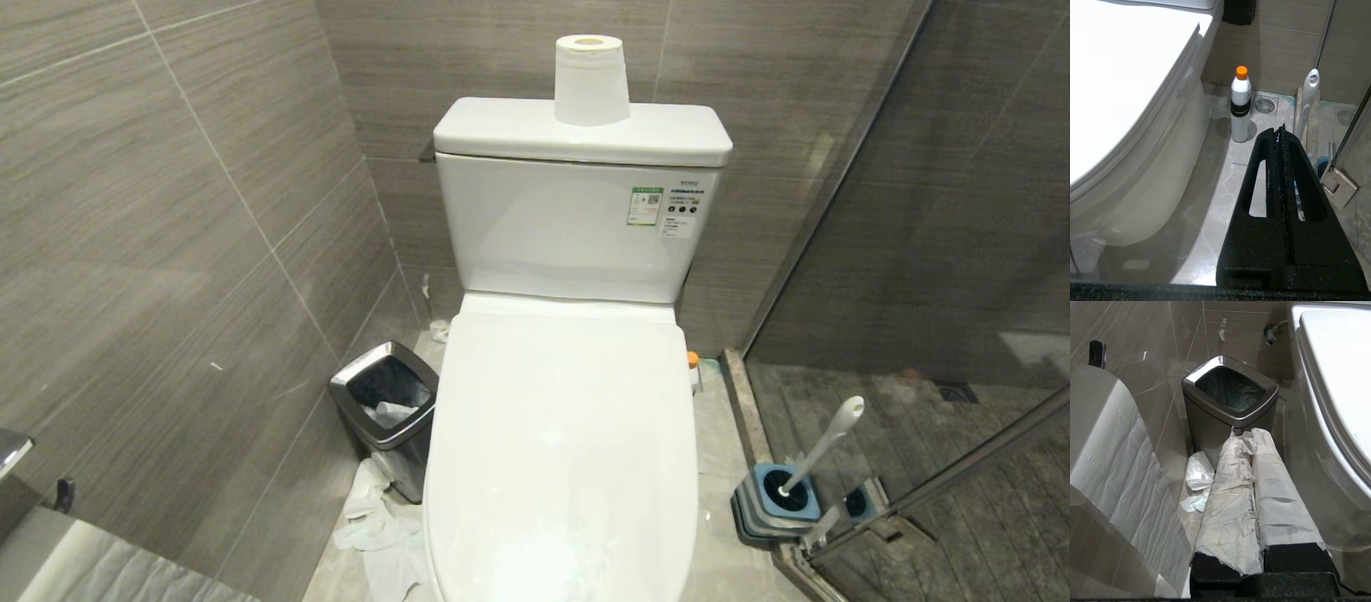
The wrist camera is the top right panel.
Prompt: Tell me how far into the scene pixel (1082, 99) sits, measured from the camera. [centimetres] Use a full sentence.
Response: Pixel (1082, 99) sits 42.9 cm from the camera.

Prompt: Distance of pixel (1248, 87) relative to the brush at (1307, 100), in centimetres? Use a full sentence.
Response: The estimated distance from pixel (1248, 87) to the brush at (1307, 100) is 28.2 cm.

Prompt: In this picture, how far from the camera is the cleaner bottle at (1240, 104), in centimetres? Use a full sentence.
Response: Seen from the camera, the cleaner bottle at (1240, 104) lies at a depth of 75.8 cm.

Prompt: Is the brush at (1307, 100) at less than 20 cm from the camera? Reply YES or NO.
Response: NO

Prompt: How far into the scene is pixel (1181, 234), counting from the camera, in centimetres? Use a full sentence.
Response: Along the camera's viewing axis, pixel (1181, 234) is 72.8 cm out.

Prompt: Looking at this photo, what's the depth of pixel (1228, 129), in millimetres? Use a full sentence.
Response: Along the camera's viewing axis, pixel (1228, 129) is 919 mm out.

